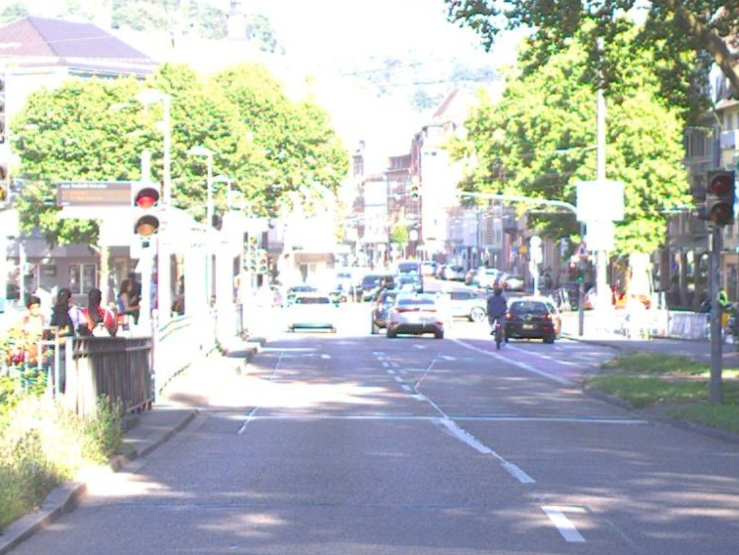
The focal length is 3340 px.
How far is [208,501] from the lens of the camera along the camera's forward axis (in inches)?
933

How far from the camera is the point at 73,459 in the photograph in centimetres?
2411

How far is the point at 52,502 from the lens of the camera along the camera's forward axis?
2173 centimetres

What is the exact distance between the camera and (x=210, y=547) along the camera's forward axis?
20.0m

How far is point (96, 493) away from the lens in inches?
918

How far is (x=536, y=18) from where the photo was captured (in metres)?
65.8

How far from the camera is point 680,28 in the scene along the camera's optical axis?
70.1 meters

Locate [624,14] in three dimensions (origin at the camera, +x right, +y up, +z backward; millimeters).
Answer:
(5079, 5199, -66524)

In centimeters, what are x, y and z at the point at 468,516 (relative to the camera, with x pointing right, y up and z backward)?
(66, -160, -2257)

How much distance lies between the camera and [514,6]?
209ft

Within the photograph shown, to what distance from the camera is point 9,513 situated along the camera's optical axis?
1985cm

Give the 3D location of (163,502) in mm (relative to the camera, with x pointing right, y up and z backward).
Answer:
(-1450, -1574, -23622)
